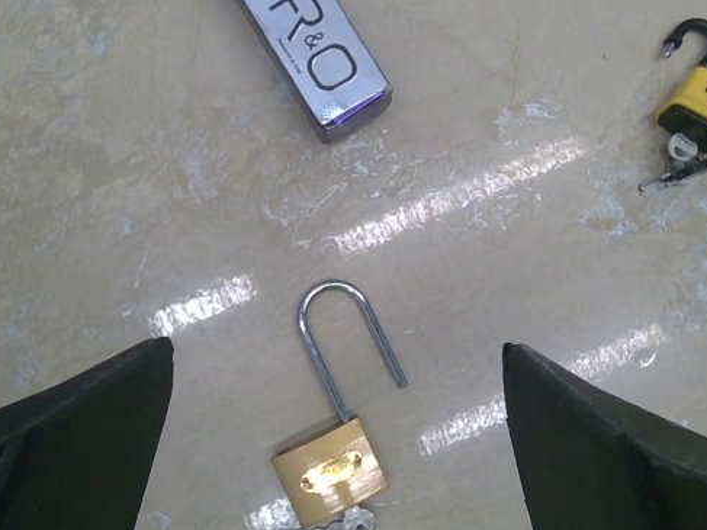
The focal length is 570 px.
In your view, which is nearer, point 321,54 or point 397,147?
point 321,54

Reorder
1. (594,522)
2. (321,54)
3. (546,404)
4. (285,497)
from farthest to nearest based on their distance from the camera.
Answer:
(285,497) > (321,54) > (546,404) > (594,522)

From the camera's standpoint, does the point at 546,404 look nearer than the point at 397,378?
Yes

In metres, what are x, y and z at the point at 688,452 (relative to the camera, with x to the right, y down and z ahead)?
(0.047, 0.026, 0.078)

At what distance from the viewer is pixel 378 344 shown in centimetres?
34.9

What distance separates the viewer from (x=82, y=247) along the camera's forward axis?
0.34 metres

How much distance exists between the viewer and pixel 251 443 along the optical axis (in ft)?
1.12

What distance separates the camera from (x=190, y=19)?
0.36 meters

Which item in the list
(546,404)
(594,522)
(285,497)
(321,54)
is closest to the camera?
(594,522)

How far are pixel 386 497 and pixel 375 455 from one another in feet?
0.09

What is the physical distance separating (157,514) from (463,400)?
196 mm

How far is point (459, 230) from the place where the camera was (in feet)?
1.17

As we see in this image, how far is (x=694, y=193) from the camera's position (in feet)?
1.19

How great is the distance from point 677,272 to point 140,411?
34.9cm

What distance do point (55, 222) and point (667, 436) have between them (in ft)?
1.15

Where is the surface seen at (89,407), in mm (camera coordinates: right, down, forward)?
(-48, 26, 103)

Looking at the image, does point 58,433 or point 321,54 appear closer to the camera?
point 58,433

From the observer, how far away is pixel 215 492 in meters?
0.34

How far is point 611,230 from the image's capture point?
0.36 meters

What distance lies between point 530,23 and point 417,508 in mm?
317

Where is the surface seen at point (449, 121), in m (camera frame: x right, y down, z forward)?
(0.061, -0.092, 0.360)

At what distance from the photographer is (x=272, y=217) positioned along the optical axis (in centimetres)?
35.1

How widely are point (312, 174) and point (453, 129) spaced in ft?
0.31
